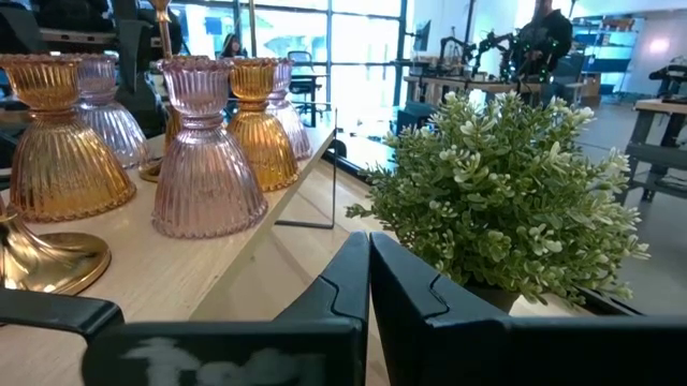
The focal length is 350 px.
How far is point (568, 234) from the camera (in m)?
0.21
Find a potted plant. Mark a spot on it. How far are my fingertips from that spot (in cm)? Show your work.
Where the fingertips would meet: pixel (376, 253), depth ≈ 10.9 cm
Potted plant: pixel (495, 203), depth ≈ 21.4 cm
Forward = object depth − fingertip depth = 21.4 − 10.9 = 10.5 cm
Right of the fingertips ≈ 8.3 cm
Down from the fingertips ≈ -1.3 cm
Total distance = √(forward² + right² + down²) = √(10.5² + 8.3² + (-1.3)²) = 13.4 cm
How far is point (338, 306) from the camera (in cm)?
6.3
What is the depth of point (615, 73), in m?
3.94
